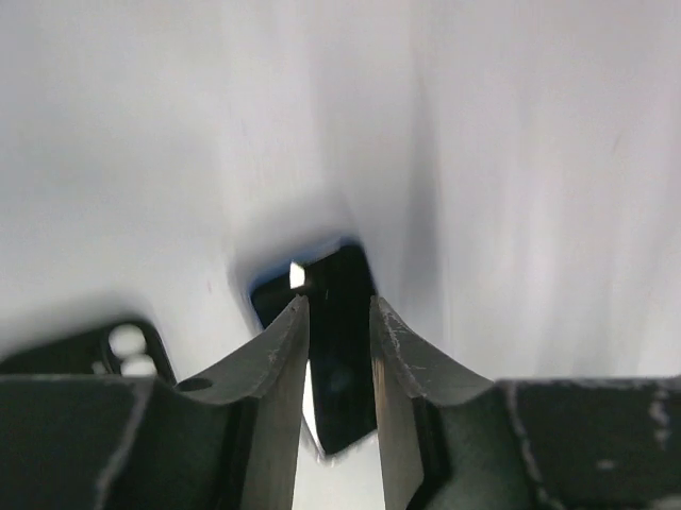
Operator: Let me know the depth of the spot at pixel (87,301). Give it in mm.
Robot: About 199 mm.
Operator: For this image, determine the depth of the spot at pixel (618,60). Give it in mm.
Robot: 300 mm or so.
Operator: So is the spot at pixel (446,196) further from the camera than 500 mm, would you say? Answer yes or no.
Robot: no
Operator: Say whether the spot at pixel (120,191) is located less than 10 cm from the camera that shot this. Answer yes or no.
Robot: no
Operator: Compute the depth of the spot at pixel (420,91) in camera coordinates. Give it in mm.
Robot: Somewhere near 243 mm.
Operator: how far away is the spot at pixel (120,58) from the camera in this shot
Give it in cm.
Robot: Looks like 18.1 cm.
